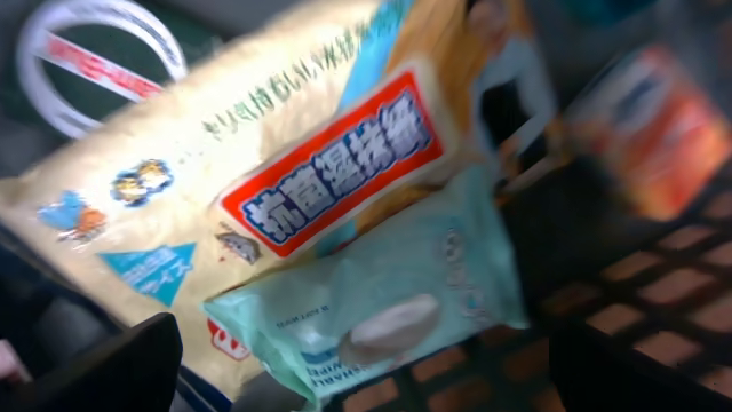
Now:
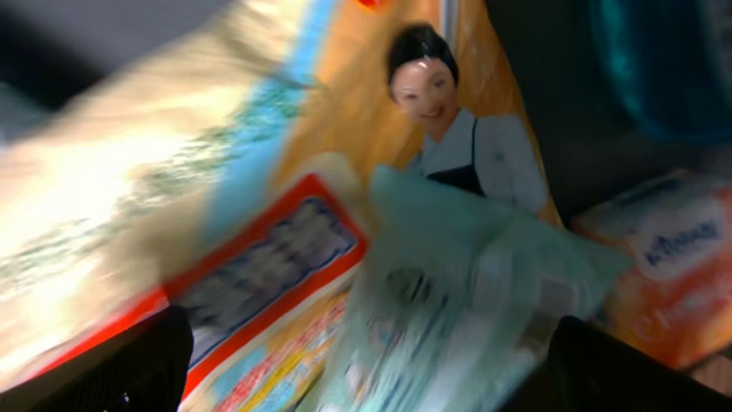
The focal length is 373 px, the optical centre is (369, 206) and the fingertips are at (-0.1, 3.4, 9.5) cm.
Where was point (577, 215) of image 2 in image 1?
[570, 99]
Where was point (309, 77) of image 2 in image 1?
out of view
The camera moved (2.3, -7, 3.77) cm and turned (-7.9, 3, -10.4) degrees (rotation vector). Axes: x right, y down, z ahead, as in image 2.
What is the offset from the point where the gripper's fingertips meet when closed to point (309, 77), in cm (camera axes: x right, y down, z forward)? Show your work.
Match in image 1: out of view, so can't triangulate
Depth by eye: about 8.6 cm
Right of the camera = (x - centre x) * depth / focal length = (309 - 369) * 8.6 / 373 = -1.4 cm
Down from the camera = (y - centre y) * depth / focal length = (77 - 206) * 8.6 / 373 = -3.0 cm
Offset = (right, down, depth) - fingertips = (-1.4, -3.0, 8.6) - (-0.1, 3.4, 9.5) = (-1.3, -6.4, -0.9) cm
Would the fingertips close on that exact spot? no
